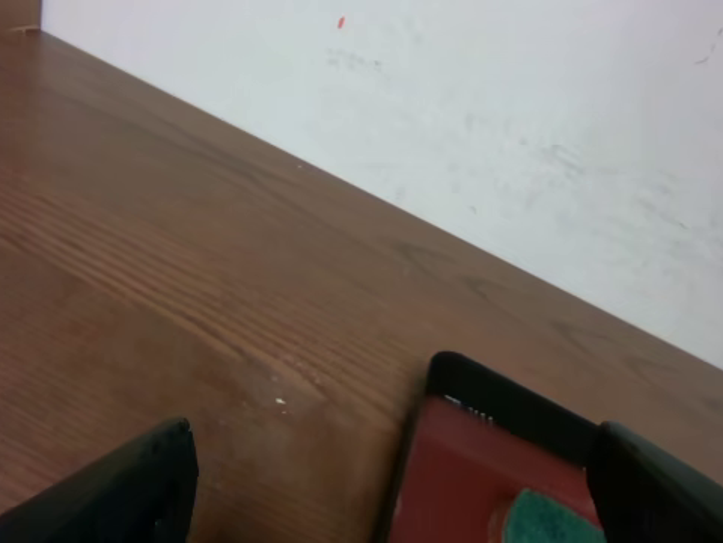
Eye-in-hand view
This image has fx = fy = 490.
Q1. Taking 1000 millimetres as the threshold, is pixel (532, 254) beyond it from the camera? True or false?
A1. false

Q2. From the camera, how far is pixel (366, 414)? Give it in millimeters.
A2. 325 millimetres

Q3. Pixel (660, 269) and pixel (514, 408): which is further from the camera?
A3. pixel (660, 269)

Q4. Which is the far one, pixel (615, 484) or pixel (103, 172)?
A4. pixel (103, 172)

Q5. What is the distance between the camera and pixel (315, 163)? Give it in millimeters.
A5. 612 millimetres

Q6. Between pixel (366, 414) and pixel (103, 172), how far is it? Give it in millimeters.
A6. 306 millimetres

